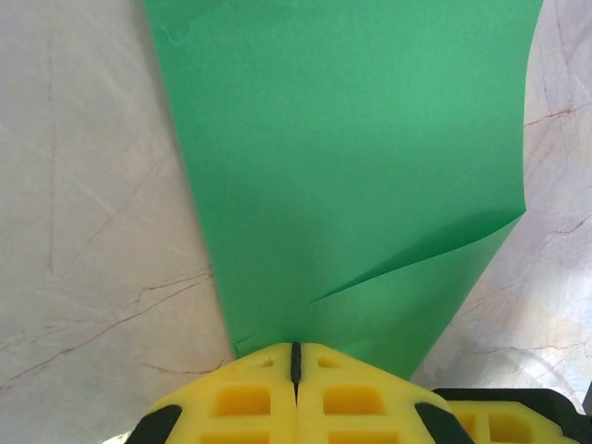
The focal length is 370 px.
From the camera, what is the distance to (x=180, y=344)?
77 mm

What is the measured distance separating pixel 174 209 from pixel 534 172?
0.113m

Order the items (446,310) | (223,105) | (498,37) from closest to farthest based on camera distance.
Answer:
(223,105) < (498,37) < (446,310)

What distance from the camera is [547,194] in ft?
0.421

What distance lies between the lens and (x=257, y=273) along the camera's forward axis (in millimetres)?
80

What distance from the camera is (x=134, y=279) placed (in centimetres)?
6.8

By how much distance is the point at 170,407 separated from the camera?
62 millimetres

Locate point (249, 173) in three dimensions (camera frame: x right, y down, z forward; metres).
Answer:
(-0.009, -0.009, 0.072)

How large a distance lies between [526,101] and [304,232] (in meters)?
0.078

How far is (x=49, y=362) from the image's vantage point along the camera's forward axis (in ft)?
0.213

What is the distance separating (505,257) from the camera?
0.423ft

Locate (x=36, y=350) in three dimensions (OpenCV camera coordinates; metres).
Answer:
(-0.045, 0.022, 0.063)

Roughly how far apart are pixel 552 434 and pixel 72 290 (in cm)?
11.5

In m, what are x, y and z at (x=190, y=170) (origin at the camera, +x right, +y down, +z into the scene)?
(-0.019, -0.009, 0.066)

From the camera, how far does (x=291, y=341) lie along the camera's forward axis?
0.299 feet

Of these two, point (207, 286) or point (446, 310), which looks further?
point (446, 310)

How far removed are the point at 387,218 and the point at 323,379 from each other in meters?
0.042

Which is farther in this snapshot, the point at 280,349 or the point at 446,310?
the point at 446,310

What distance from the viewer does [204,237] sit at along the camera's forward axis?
0.235 feet

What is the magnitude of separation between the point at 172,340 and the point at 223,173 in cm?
3.6

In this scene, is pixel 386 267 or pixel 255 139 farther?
pixel 386 267

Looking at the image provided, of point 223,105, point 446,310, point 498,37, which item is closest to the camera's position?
point 223,105
